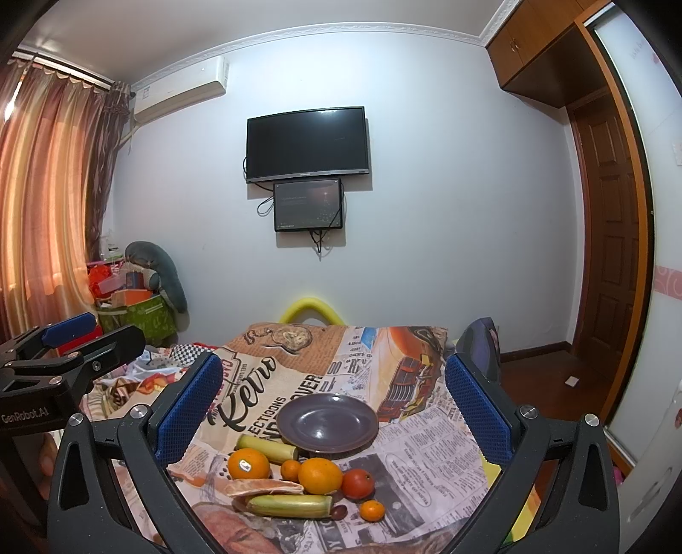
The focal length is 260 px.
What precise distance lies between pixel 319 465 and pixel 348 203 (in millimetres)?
1392

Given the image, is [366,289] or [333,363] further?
[366,289]

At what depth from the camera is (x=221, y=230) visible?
5.140 ft

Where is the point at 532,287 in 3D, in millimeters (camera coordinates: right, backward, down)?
(1423, -1496, 39)

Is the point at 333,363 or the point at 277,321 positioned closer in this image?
the point at 333,363

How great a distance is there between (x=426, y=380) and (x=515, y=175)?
5.241 feet

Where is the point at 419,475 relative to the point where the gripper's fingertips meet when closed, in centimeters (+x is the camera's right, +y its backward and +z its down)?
(13.4, -18.5, 26.6)

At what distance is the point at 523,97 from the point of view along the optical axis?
1229 mm

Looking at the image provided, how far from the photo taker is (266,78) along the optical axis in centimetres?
136.3

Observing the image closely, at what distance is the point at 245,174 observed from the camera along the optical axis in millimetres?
1495

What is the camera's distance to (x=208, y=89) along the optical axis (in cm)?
132.6

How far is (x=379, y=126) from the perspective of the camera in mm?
1392

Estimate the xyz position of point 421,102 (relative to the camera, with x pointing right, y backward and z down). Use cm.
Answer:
(56.4, -133.6, -115.1)

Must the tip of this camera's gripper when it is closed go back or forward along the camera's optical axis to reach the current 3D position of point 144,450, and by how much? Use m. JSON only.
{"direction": "back", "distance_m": 0.082}

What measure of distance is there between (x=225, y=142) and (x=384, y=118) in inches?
40.80

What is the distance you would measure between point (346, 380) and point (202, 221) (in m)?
1.449

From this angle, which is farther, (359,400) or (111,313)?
(111,313)

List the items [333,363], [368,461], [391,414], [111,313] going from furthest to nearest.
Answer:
[111,313] → [333,363] → [391,414] → [368,461]

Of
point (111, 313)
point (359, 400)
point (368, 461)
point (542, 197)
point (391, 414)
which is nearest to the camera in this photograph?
point (368, 461)

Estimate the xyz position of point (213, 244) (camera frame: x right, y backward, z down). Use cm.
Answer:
(-78.2, -158.4, -24.5)

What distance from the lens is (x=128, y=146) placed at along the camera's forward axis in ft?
4.905

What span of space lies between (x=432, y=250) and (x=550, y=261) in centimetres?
101.1

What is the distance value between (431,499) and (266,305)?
149.1 centimetres

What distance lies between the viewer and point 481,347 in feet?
4.418

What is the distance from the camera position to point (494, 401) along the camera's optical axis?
0.074 metres

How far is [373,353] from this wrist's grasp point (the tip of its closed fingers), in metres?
0.622

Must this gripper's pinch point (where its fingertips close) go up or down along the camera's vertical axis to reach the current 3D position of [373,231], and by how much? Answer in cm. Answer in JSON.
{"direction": "up", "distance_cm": 33.6}
